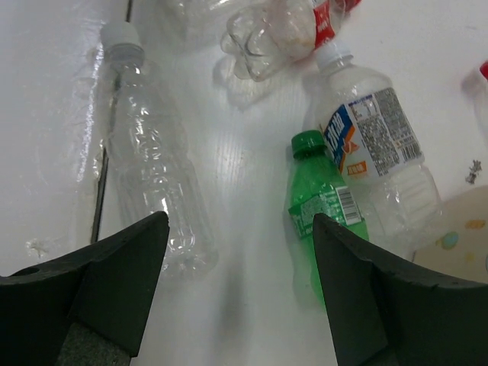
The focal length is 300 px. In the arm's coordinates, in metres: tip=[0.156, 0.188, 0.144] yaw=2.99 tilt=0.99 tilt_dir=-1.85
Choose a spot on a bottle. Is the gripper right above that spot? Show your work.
Bottle: pixel (153, 169)
Going straight down, the gripper lands at: (217, 216)
Error right in the picture ≈ -0.059 m
Error up in the picture ≈ 0.043 m
Picture right, in the arm's axes = (cos(yaw), sin(yaw)) = (cos(2.99), sin(2.99)) = (-0.989, 0.151)
Picture up, in the arm's axes = (-sin(yaw), cos(yaw)) = (-0.151, -0.989)
Move = error right * picture right + error up * picture up = -0.059 * (-0.989, 0.151) + 0.043 * (-0.151, -0.989) = (0.052, -0.051) m
New position = tip + move = (0.156, 0.188) + (0.052, -0.051) = (0.208, 0.137) m
Length of the move = sqrt(0.052^2 + (-0.051)^2) = 0.073 m
Lined up (within 0.02 m)? 0.073 >= 0.02, so no
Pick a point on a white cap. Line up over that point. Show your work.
White cap: pixel (336, 49)
Going straight down, the gripper lands at: (217, 216)
Error right in the picture ≈ 0.101 m
Error up in the picture ≈ 0.152 m
Picture right, in the arm's axes = (cos(yaw), sin(yaw)) = (cos(2.99), sin(2.99)) = (-0.989, 0.151)
Picture up, in the arm's axes = (-sin(yaw), cos(yaw)) = (-0.151, -0.989)
Move = error right * picture right + error up * picture up = 0.101 * (-0.989, 0.151) + 0.152 * (-0.151, -0.989) = (-0.123, -0.135) m
New position = tip + move = (0.156, 0.188) + (-0.123, -0.135) = (0.033, 0.053) m
Length of the move = sqrt((-0.123)^2 + (-0.135)^2) = 0.183 m
Lined up already (within 0.02 m)? 0.183 >= 0.02, so no
